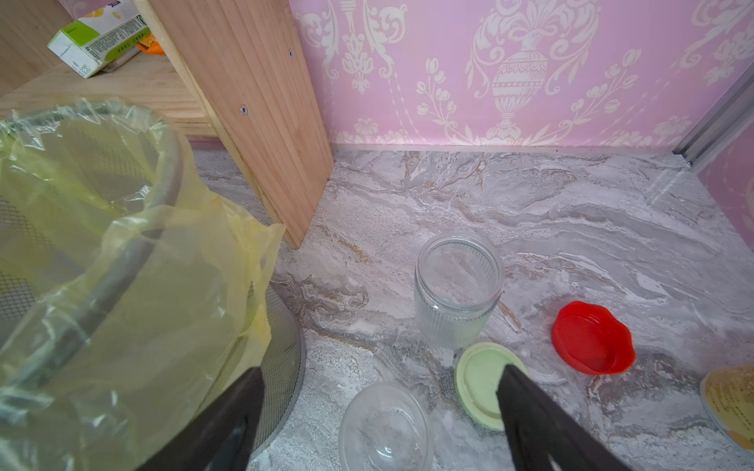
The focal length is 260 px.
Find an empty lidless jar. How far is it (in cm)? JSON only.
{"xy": [458, 297], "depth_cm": 22.2}
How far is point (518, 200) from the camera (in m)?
0.442
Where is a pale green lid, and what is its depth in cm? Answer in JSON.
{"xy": [483, 383], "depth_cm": 29.3}
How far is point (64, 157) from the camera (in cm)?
19.8
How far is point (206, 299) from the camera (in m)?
0.125
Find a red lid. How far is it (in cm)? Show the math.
Pixel: (591, 339)
Edge pixels: (570, 365), (614, 317)
Apparent size = √((614 − 570)² + (365 − 317)²) = 65 px
True size ≈ 7.4 cm
Depth = focal length × true size / apparent size = 260 × 7.4 / 65 = 29.6 cm
